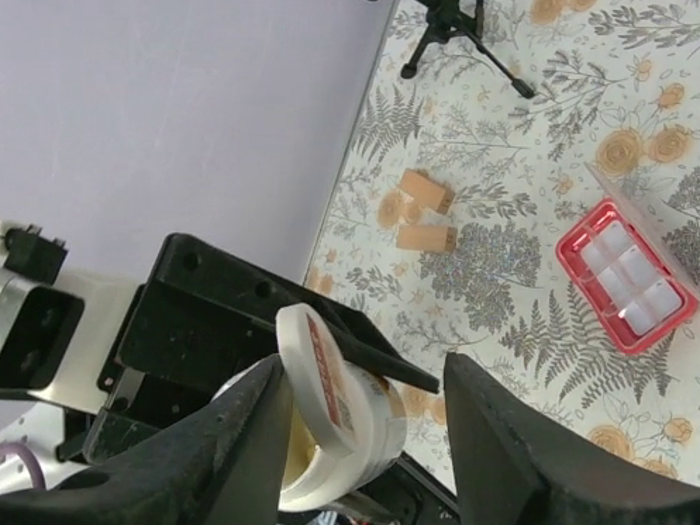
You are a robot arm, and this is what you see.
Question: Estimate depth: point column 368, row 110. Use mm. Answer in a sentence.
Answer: From where the picture was taken, point column 368, row 110 is about 787 mm away.

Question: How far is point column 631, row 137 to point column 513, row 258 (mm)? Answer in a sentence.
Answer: The estimated distance from point column 513, row 258 to point column 631, row 137 is 142 mm.

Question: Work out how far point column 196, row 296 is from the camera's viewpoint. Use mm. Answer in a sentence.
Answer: From where the picture was taken, point column 196, row 296 is about 266 mm away.

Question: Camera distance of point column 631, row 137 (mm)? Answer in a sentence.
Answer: The distance from the camera to point column 631, row 137 is 486 mm.

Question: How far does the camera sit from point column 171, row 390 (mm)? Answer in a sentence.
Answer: Measured from the camera, point column 171, row 390 is 278 mm away.

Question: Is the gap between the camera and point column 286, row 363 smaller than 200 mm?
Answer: Yes

